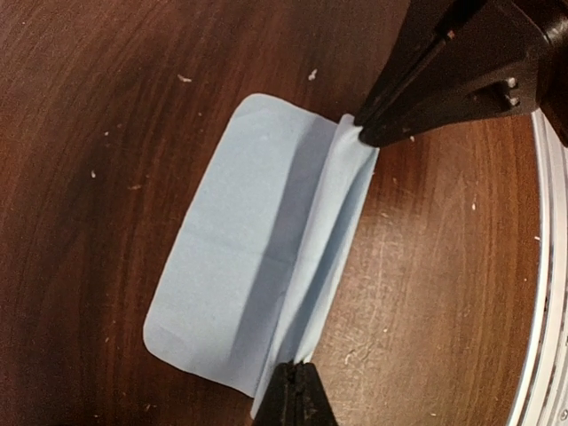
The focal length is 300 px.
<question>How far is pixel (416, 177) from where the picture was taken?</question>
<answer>It's 149 mm away.</answer>
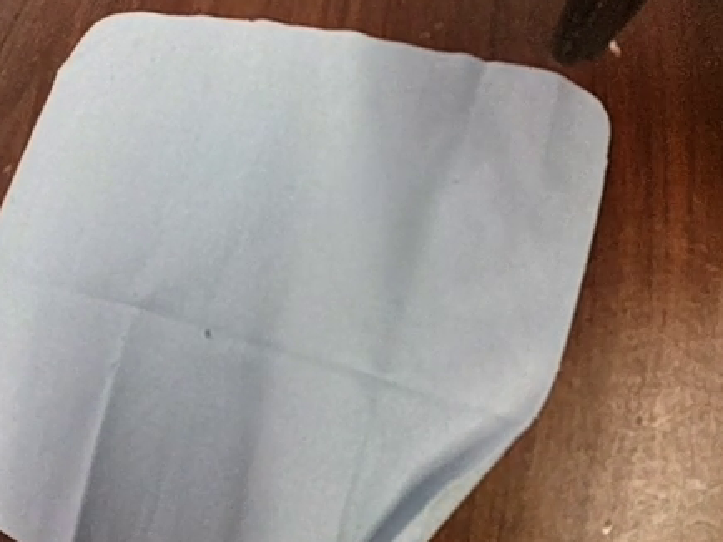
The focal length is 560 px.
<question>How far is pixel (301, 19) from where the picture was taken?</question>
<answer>It's 127 mm away.</answer>
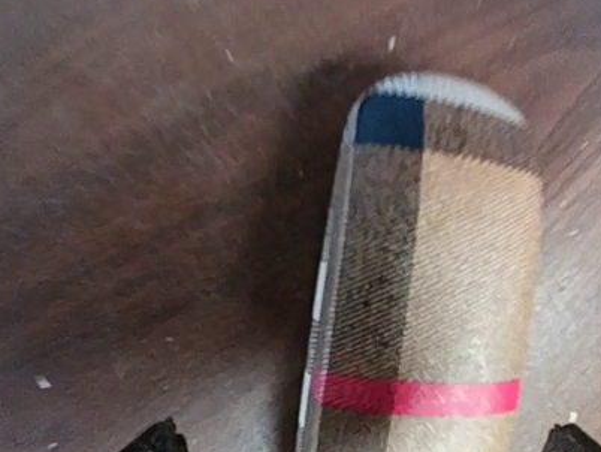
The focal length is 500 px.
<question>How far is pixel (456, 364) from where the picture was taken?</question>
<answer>It's 123 mm away.</answer>
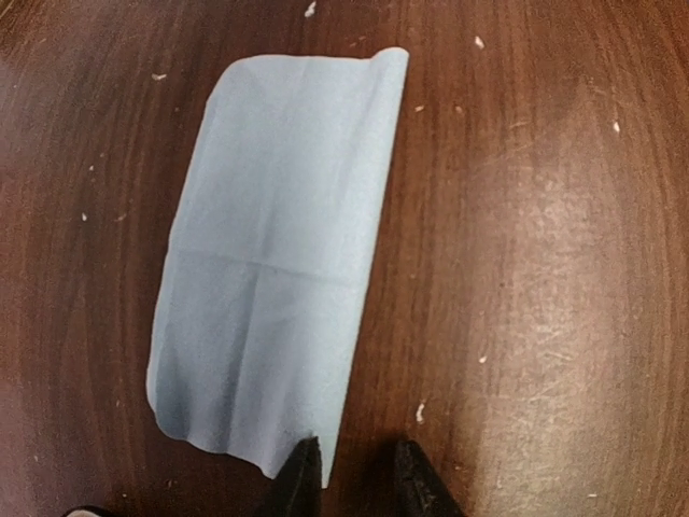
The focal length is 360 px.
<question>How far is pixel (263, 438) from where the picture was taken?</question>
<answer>It's 102 mm away.</answer>
